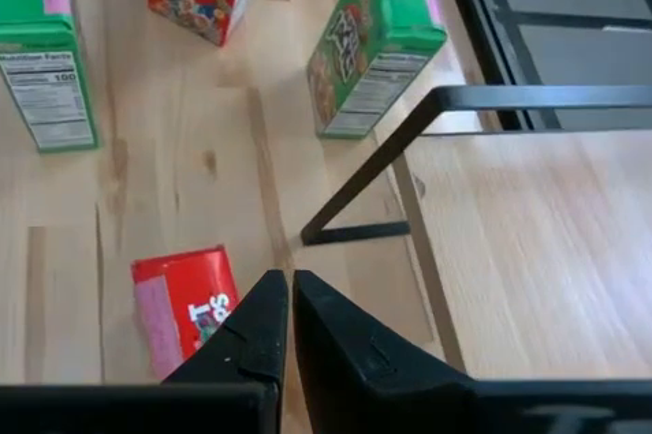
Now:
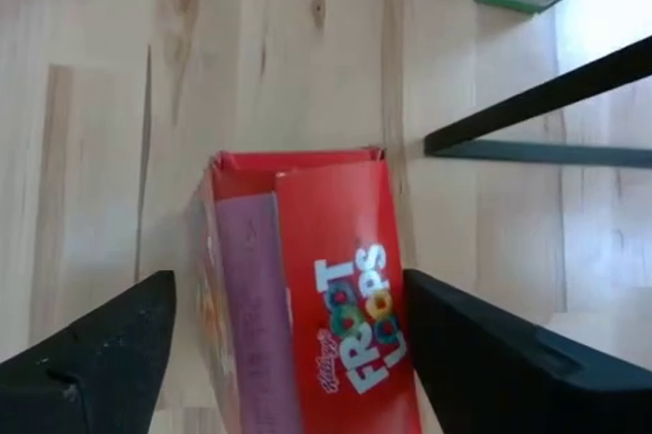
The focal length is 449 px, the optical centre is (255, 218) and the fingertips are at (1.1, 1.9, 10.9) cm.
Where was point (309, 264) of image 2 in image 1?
[185, 307]
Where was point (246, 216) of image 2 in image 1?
[151, 289]
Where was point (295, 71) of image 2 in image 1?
[200, 203]
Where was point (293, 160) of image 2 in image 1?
[175, 257]
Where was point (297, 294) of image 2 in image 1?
[180, 323]
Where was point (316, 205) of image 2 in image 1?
[189, 280]
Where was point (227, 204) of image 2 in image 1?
[141, 285]
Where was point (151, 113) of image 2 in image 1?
[101, 248]
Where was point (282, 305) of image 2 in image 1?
[173, 330]
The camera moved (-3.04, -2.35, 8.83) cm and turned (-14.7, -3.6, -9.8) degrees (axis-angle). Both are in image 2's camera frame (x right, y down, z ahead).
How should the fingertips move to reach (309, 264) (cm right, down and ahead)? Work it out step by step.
Same point in image 1: (185, 307)
Lens distortion: small
Corrected for the turn = (185, 307) rotated by (14.7, 3.6, 9.8) degrees = (210, 180)
Parallax in x = 210 - 309 = -99 px
Pixels from centre = 210 - 255 = -45 px
Depth = (focal length * move right - pixels from centre * move ahead) / parallax = (449 * (-3.04) - (-45) * 8.83) / (-99) = (-1364.96 - (-397.35)) / (-99) = -967.61 / (-99) = 9.8 cm
Right of the camera = (x - centre x) * depth / focal length = (309 - 255) * 9.8 / 449 = 1.2 cm
Down from the camera = (y - centre y) * depth / focal length = (264 - 218) * 9.8 / 449 = 1.0 cm
Offset = (right, down, depth) - fingertips = (1.2, 1.0, 9.8) - (1.1, 1.9, 10.9) = (0.1, -0.9, -1.1) cm
Between the fingers? maybe
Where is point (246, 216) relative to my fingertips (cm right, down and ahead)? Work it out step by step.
Same point in image 1: (151, 289)
Lens distortion: small
Corrected for the turn = (151, 289) rotated by (14.7, 3.6, 9.8) degrees = (180, 157)
Parallax in x = 180 - 246 = -66 px
Pixels from centre = 180 - 255 = -75 px
Depth = (focal length * move right - pixels from centre * move ahead) / parallax = (449 * (-3.04) - (-75) * 8.83) / (-66) = (-1364.96 - (-662.25)) / (-66) = -702.71 / (-66) = 10.6 cm
Right of the camera = (x - centre x) * depth / focal length = (246 - 255) * 10.6 / 449 = -0.2 cm
Down from the camera = (y - centre y) * depth / focal length = (216 - 218) * 10.6 / 449 = 0.0 cm
Offset = (right, down, depth) - fingertips = (-0.2, 0.0, 10.6) - (1.1, 1.9, 10.9) = (-1.3, -1.9, -0.3) cm
Between the fingers? no
